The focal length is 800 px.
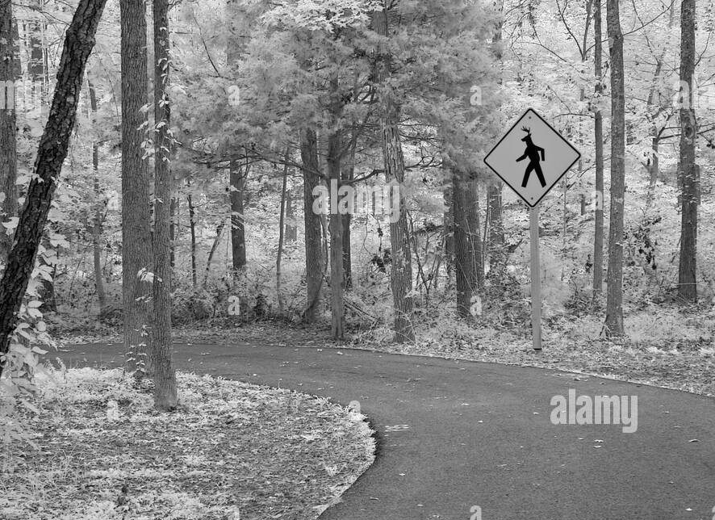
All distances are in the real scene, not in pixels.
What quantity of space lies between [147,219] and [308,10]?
5.73 m

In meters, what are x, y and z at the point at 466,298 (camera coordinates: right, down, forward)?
(2.57, 0.90, 18.88)

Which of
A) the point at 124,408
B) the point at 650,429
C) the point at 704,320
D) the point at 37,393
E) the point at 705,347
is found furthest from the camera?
the point at 704,320

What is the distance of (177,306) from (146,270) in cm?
1083

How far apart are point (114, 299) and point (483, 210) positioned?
12271mm

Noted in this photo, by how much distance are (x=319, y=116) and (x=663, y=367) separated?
8188 millimetres

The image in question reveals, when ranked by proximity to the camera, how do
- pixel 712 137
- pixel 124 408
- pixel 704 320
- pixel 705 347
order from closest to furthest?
pixel 124 408 < pixel 705 347 < pixel 704 320 < pixel 712 137

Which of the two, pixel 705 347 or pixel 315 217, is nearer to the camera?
pixel 705 347

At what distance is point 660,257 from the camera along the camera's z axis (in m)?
23.6

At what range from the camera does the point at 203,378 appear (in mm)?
13263

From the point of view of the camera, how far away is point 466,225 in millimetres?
18850

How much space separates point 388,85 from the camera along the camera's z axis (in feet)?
53.5

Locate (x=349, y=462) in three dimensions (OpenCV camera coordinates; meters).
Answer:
(-0.08, 1.99, 7.95)

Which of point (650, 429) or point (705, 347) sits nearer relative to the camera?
point (650, 429)

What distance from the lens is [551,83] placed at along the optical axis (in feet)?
75.4

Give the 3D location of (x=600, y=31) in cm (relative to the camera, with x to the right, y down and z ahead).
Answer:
(660, -623, 2170)

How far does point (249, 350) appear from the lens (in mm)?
17099

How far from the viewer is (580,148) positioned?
25.2 metres

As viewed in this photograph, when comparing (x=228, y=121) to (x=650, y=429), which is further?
(x=228, y=121)

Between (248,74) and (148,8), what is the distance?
5.64m

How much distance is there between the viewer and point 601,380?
11.8m

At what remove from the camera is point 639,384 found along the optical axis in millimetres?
11482

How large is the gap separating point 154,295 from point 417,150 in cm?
1195
